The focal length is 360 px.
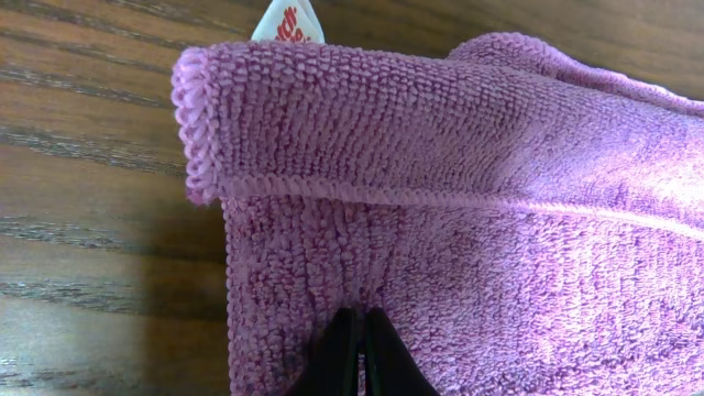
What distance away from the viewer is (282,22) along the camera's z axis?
0.086 meters

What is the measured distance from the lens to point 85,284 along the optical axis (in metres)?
0.075

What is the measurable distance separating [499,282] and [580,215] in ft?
0.124

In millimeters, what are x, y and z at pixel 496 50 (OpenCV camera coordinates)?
(40, -42, 101)

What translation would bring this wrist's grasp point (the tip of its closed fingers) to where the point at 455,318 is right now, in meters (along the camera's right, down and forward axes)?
(0.028, -0.002, 0.001)

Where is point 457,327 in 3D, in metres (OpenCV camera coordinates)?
(0.028, 0.035, 0.096)

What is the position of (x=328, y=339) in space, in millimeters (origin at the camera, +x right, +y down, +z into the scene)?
(-5, 28, 72)

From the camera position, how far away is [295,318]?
0.081m

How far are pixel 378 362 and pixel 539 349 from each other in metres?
0.065

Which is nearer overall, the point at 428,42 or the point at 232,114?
the point at 232,114

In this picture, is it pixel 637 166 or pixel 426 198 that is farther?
pixel 637 166

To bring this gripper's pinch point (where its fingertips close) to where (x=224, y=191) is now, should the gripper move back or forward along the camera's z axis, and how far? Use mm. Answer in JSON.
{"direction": "back", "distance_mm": 17}

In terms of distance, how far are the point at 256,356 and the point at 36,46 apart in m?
0.078

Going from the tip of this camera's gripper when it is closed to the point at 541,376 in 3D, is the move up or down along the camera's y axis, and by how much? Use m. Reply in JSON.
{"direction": "down", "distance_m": 0.019}

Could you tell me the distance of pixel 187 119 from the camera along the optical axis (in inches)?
2.77

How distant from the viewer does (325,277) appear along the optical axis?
0.083 meters

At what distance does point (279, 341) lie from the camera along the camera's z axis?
8.0 cm

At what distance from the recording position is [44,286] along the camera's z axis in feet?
0.238

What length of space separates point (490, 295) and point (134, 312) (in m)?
0.089

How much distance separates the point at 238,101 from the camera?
70 millimetres

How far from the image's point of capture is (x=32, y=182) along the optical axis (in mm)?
71

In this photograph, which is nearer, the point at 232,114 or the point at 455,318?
the point at 232,114

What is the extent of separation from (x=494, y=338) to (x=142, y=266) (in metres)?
0.092

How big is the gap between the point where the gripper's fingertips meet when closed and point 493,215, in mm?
49

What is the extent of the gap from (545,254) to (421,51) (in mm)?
71
